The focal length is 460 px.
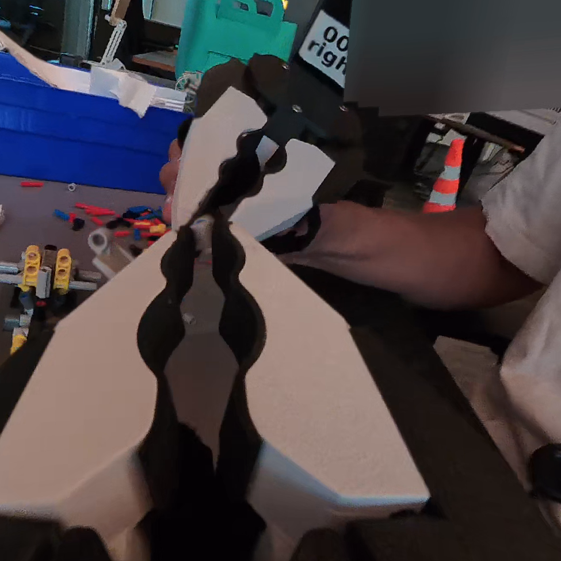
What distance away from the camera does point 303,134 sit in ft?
0.802

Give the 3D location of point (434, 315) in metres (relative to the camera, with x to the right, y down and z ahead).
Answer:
(0.146, 0.035, 0.490)

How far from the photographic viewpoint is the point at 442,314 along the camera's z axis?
493 millimetres

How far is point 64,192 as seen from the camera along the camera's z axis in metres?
0.480

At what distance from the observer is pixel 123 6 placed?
147.6 cm

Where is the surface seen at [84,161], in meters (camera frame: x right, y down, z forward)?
(-0.224, -0.135, 0.499)

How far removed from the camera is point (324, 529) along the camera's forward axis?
0.062 metres

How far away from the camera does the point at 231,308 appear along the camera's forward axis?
105mm

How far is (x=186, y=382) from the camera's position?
274 millimetres

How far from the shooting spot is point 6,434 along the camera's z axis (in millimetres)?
67

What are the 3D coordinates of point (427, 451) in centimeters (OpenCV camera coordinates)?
(2.2, 2.6, 7.6)

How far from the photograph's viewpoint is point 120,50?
3.486m
